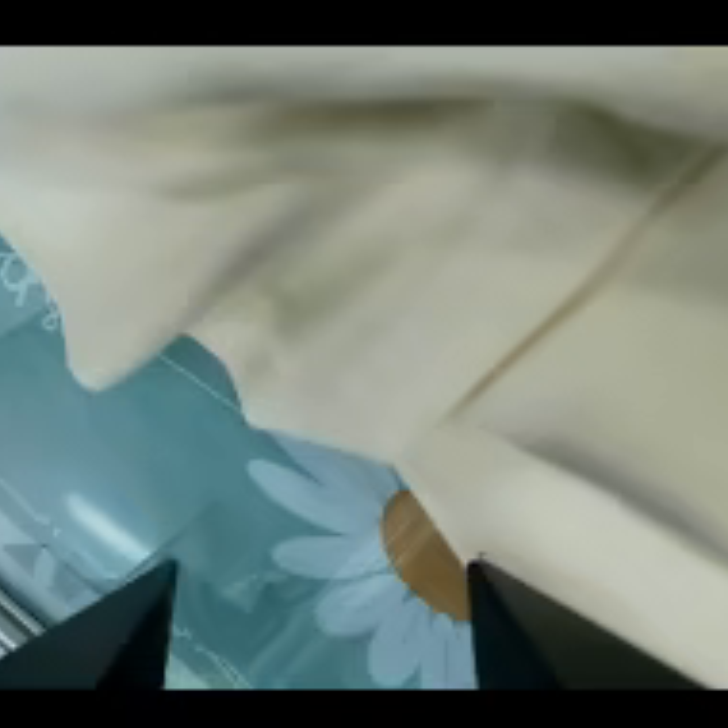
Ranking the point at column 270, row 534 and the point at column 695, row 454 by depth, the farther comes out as the point at column 270, row 534.
